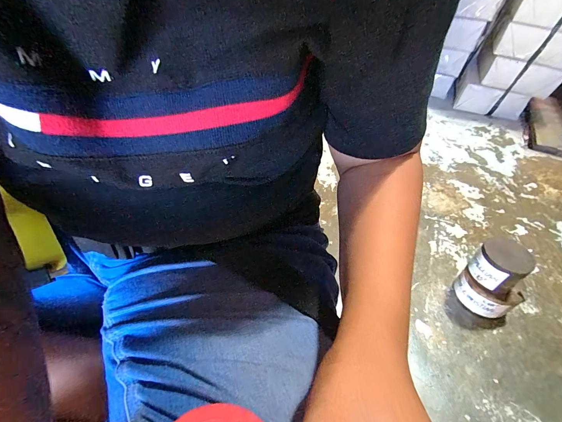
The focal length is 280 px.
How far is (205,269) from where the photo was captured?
26.1 centimetres

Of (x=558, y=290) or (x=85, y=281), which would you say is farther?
(x=558, y=290)

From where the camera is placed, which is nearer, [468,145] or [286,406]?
[286,406]

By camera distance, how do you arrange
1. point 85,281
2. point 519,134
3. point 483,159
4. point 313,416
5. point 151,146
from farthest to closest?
1. point 519,134
2. point 483,159
3. point 85,281
4. point 151,146
5. point 313,416

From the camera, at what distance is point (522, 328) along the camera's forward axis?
41.0cm

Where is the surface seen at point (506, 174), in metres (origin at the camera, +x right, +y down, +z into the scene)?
(0.539, -0.089, 0.671)

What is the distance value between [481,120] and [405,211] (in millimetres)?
840

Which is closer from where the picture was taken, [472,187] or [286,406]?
[286,406]

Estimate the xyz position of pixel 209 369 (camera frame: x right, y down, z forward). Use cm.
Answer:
(-4.5, 9.8, 17.6)

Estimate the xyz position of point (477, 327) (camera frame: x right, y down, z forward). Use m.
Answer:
(0.290, 0.172, 0.419)

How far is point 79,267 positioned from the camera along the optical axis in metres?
0.308

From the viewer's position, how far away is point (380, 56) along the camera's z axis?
0.626 feet

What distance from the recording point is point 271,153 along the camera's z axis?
22.9 centimetres

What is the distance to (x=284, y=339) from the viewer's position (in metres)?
0.203

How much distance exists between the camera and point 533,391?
353 millimetres

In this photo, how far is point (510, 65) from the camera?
0.803m

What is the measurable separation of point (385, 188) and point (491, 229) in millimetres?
443

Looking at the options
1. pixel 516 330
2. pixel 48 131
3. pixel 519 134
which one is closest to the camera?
pixel 48 131

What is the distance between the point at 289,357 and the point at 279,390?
2.4 cm

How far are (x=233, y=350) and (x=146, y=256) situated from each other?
5.89 inches

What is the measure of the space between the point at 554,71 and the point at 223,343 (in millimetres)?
1102

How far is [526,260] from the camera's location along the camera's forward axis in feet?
1.222

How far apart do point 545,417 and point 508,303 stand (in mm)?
129
